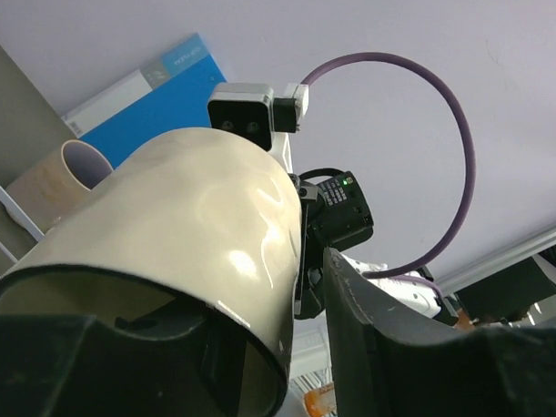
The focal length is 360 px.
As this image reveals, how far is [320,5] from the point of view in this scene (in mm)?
628

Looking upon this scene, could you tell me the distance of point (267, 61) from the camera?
663 millimetres

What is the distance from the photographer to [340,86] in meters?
0.674

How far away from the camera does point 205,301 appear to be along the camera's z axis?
0.259 ft

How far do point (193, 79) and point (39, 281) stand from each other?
0.624 m

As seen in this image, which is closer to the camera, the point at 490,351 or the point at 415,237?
the point at 490,351

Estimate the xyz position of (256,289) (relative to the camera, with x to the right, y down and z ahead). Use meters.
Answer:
(-0.006, 0.021, 0.092)

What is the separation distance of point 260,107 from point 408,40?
54.0 cm

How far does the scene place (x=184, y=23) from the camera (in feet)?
2.111

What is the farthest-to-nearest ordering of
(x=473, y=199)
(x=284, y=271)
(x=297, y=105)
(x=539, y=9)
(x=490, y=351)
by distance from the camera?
(x=473, y=199)
(x=539, y=9)
(x=297, y=105)
(x=284, y=271)
(x=490, y=351)

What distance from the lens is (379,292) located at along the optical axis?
9.5 centimetres

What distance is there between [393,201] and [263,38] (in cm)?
41.5

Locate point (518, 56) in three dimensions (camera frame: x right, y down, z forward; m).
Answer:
(0.445, -0.280, 0.644)

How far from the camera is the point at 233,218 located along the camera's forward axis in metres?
0.101

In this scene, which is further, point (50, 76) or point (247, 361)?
point (50, 76)

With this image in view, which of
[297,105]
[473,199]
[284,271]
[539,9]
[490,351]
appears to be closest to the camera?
[490,351]

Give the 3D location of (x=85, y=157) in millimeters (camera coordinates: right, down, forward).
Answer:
(-268, -70, 498)

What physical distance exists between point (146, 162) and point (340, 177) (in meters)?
0.223

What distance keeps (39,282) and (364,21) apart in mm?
681

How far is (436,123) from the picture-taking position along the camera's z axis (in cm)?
69.2

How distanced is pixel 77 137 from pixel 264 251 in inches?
27.70

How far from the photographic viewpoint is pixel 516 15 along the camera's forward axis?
0.622 meters
